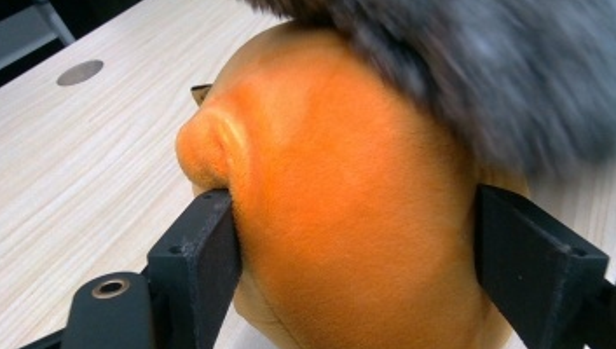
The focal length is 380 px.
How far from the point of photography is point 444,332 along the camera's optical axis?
0.275 feet

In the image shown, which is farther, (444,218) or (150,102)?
(150,102)

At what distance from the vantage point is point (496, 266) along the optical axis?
8.1 centimetres

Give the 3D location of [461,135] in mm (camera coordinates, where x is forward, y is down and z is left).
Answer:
(78, -8, -32)

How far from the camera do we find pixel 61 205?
26.1cm

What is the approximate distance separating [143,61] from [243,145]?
0.36 m

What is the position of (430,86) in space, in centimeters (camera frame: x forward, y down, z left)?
(7.5, -1.8, -2.5)

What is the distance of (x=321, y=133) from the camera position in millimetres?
80

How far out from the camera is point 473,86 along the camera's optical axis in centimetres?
6.8

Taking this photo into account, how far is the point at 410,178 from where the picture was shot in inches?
3.12

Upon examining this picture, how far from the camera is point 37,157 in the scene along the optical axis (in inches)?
12.12

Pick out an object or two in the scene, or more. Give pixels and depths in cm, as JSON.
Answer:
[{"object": "orange plush toy", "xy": [355, 229], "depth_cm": 7.9}, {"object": "grey furry cloth", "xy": [496, 54], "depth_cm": 6.6}]

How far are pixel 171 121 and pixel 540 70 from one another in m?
0.28

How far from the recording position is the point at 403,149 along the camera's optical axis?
7.9 cm

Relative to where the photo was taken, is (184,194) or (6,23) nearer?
(184,194)

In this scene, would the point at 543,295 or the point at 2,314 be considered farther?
the point at 2,314

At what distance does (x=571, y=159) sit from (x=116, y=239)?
0.756 feet

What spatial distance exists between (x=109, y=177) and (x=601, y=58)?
0.923ft
